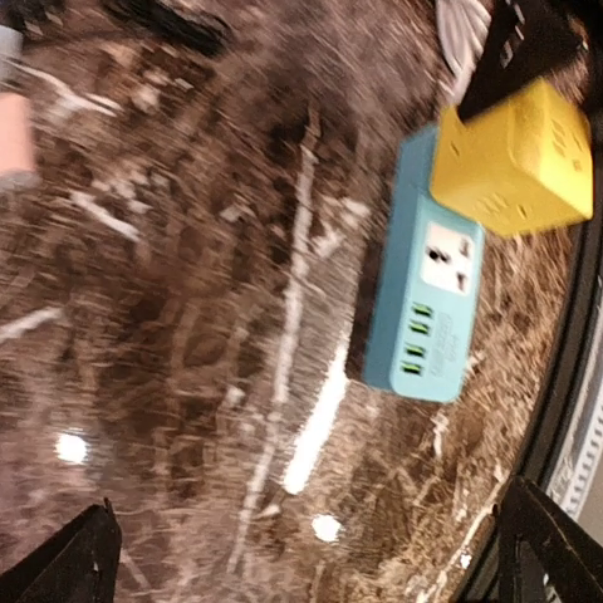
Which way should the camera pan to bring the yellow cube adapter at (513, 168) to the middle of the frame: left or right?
right
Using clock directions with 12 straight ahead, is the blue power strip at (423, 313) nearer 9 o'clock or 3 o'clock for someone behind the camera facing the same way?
3 o'clock
